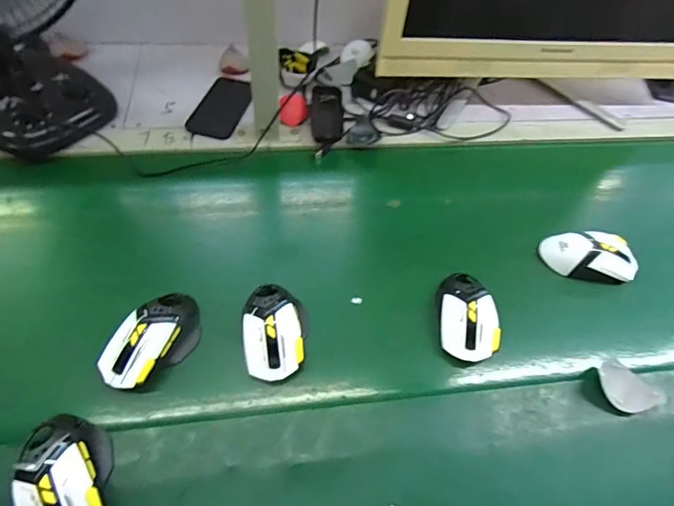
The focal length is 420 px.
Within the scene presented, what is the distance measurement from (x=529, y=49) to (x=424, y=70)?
0.165 metres

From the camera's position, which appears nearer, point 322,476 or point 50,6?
point 322,476

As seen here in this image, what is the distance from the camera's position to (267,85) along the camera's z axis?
1.887 feet

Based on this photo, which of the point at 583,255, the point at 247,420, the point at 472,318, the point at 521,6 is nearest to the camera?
the point at 247,420

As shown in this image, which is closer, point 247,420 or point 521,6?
point 247,420

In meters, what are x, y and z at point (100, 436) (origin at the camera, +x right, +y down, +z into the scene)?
(-0.229, 0.177, 0.407)

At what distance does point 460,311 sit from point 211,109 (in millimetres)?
491

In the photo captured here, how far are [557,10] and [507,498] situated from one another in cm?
75.2

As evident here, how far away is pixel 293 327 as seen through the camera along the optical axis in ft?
1.528

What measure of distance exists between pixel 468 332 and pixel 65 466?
0.413 meters

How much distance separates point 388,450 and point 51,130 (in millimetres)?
604

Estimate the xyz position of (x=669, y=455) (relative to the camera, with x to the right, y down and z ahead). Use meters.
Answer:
(0.349, 0.213, 0.449)

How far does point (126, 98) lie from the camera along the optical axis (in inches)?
26.20

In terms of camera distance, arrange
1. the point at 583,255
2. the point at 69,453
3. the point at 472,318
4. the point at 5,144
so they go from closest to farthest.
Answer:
the point at 69,453 → the point at 472,318 → the point at 583,255 → the point at 5,144

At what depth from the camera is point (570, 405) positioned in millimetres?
471

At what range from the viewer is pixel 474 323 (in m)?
0.490

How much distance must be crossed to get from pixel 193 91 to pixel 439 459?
64.8 cm

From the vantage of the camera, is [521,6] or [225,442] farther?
[521,6]

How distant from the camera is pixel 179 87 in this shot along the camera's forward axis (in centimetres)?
70.7

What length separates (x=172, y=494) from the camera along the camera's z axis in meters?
0.384

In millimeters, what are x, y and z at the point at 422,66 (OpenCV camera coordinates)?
(132, -289, 664)

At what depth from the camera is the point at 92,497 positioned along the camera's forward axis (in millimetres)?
351

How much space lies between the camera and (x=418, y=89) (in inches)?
27.84
